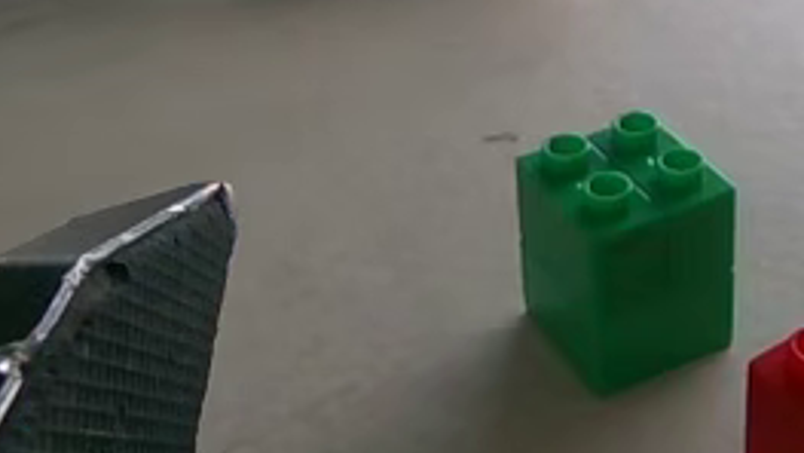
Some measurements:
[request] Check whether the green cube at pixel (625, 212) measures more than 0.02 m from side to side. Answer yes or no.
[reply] yes
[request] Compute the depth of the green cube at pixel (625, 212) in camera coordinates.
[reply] 0.21 m
